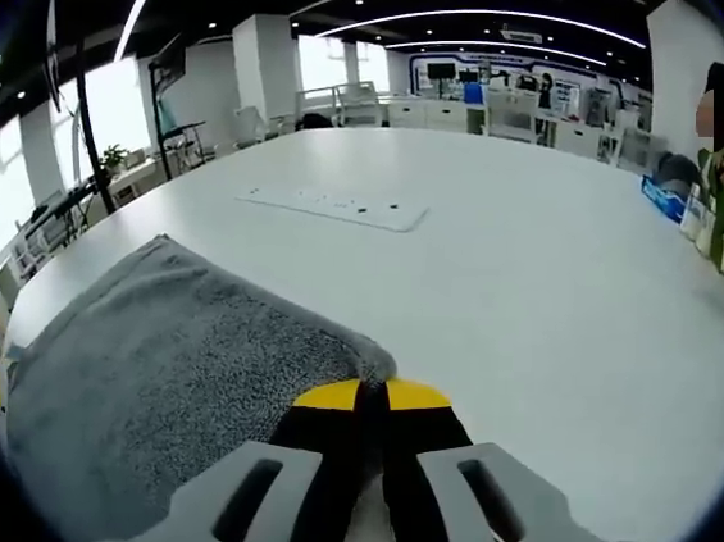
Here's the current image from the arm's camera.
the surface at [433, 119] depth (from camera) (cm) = 220.4
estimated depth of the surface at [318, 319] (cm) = 15.0
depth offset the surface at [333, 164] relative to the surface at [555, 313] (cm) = 30.6
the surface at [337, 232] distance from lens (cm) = 25.0
